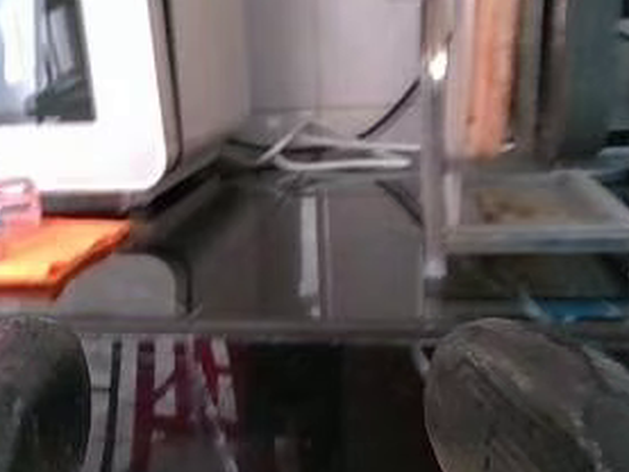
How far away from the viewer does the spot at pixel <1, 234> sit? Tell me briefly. 60.4 centimetres or so.
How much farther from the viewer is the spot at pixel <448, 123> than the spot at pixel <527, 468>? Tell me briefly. 39.6 centimetres farther.
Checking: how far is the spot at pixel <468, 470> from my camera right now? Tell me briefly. Roughly 9.6 centimetres.
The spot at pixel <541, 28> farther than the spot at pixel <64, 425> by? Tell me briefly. Close to 33.2 centimetres.
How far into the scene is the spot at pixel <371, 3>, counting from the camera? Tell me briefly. It's roughly 93.7 centimetres from the lens.
